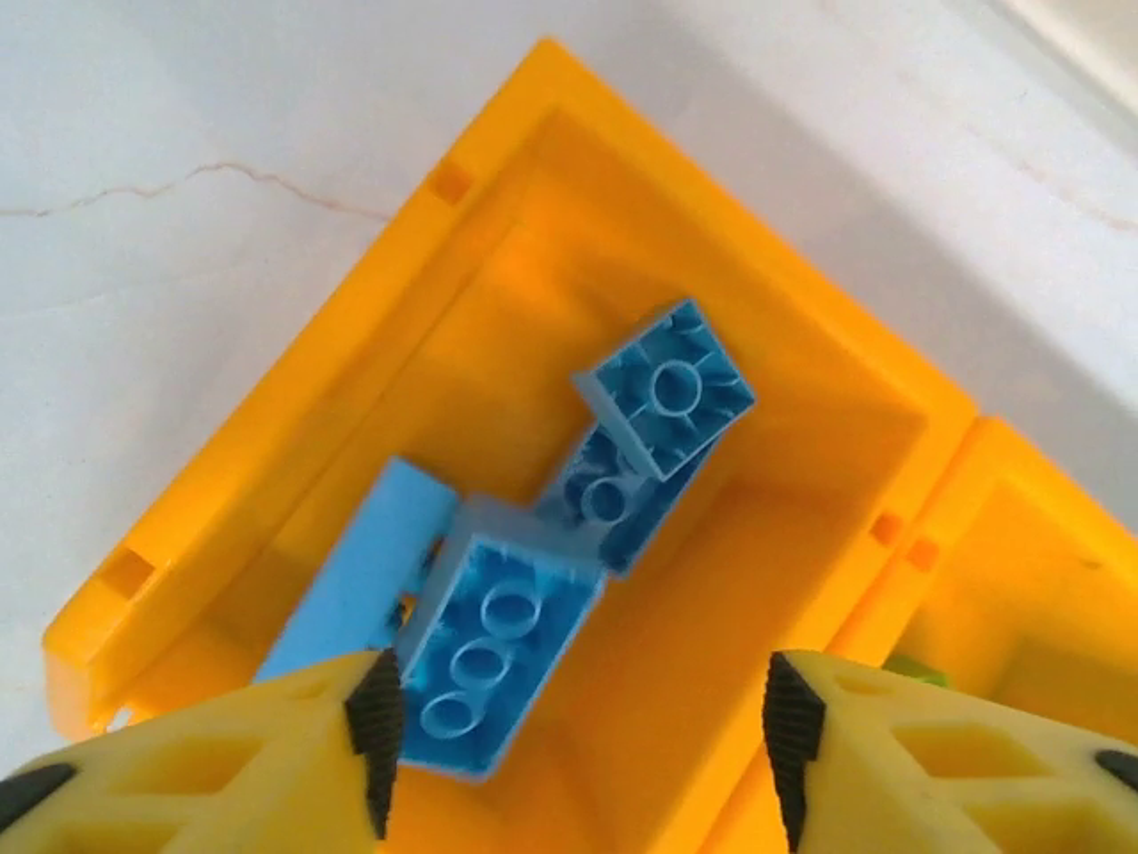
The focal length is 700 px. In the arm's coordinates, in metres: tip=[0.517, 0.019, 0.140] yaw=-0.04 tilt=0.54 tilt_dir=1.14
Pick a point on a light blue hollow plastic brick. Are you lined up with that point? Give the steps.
Light blue hollow plastic brick: pixel (665, 395)
Going straight down, the gripper lands at: (517, 597)
Offset right in the picture ~ 0.037 m
Offset up in the picture ~ 0.046 m
Picture right, in the arm's axes = (cos(yaw), sin(yaw)) = (cos(-0.04), sin(-0.04)) = (0.999, -0.040)
Picture up, in the arm's axes = (-sin(yaw), cos(yaw)) = (0.040, 0.999)
Move = offset right * picture right + offset up * picture up = 0.037 * (0.999, -0.040) + 0.046 * (0.040, 0.999) = (0.039, 0.044) m
Goal = tip + move = (0.517, 0.019) + (0.039, 0.044) = (0.556, 0.063) m
Distance to move = sqrt(0.039**2 + 0.044**2) = 0.059 m
Lined up (within 0.02 m)? 0.059 >= 0.02, so no
